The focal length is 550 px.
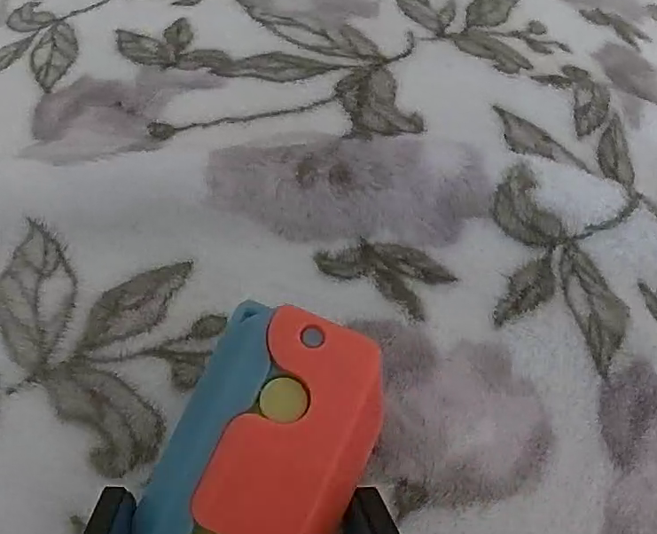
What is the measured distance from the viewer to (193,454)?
4.10 inches

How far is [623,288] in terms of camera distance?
153mm

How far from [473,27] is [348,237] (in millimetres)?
117

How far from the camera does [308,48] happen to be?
189 millimetres

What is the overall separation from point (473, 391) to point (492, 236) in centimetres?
4.7

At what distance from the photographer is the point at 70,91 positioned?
17.6cm

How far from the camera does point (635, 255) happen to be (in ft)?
0.515

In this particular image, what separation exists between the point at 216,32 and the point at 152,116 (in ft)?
0.155

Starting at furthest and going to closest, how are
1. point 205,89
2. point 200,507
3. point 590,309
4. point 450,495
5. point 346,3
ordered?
point 346,3
point 205,89
point 590,309
point 450,495
point 200,507

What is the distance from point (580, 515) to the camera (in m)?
0.126

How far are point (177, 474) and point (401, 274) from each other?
0.264 feet

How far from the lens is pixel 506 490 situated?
12.8 centimetres

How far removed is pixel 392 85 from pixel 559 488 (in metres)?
0.137

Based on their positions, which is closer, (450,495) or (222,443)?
(222,443)

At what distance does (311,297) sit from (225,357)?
36 millimetres

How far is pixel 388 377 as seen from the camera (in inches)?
5.43

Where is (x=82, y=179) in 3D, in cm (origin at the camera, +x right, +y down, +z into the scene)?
(-6.8, -2.7, 14.3)

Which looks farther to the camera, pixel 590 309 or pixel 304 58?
pixel 304 58

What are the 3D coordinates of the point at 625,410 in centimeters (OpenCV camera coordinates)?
(8.8, 3.7, 13.9)

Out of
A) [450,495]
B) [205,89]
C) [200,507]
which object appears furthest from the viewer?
[205,89]

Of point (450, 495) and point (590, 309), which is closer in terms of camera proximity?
point (450, 495)

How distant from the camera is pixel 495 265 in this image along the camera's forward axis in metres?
0.154

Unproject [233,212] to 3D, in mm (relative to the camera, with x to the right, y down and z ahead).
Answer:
(-25, -15, 146)
